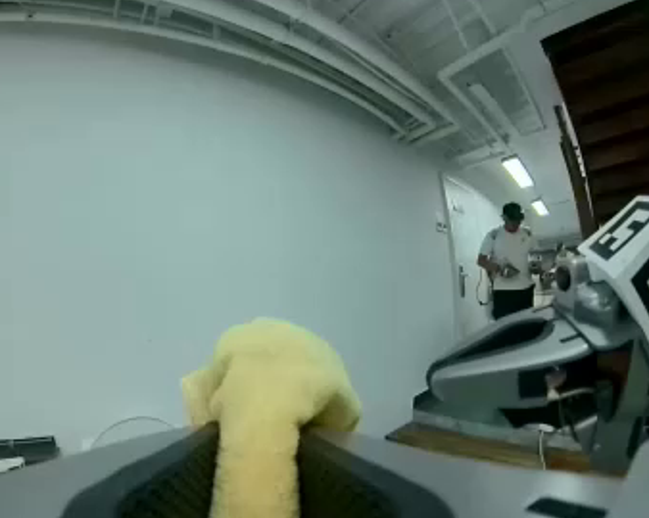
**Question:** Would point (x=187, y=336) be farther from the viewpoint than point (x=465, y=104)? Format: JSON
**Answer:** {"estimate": false}

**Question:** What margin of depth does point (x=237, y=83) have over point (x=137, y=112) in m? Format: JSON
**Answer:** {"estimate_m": 0.43}

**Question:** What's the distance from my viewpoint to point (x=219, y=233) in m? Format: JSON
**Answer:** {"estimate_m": 1.25}

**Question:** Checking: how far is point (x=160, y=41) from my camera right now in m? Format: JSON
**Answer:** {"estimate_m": 1.17}

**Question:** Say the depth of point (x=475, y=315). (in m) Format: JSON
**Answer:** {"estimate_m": 3.40}

